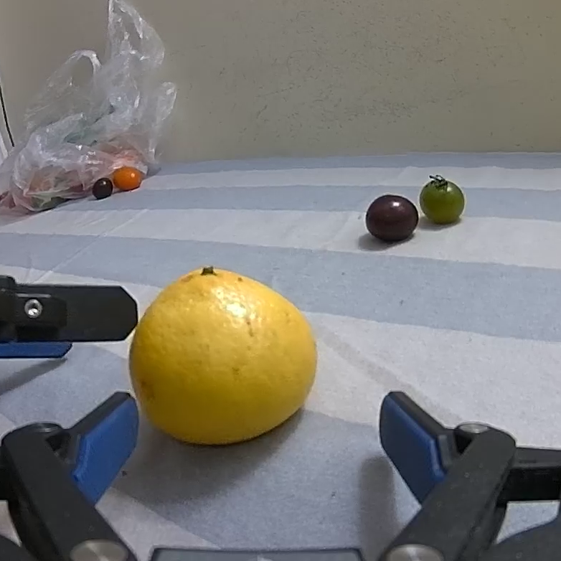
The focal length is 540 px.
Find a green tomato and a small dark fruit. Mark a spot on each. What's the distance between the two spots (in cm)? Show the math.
Green tomato: pixel (442, 201), depth ≈ 29.7 cm
Small dark fruit: pixel (390, 217), depth ≈ 29.4 cm
Gap across the image ≈ 3.4 cm
Depth gap = 29.7 - 29.4 = 0.3 cm
Straight-line distance = √(gap across the image² + depth gap²) = √(3.4² + 0.3²) = 3.4 cm
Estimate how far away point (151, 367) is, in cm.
15.9
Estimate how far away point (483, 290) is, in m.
0.230
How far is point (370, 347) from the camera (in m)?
0.214
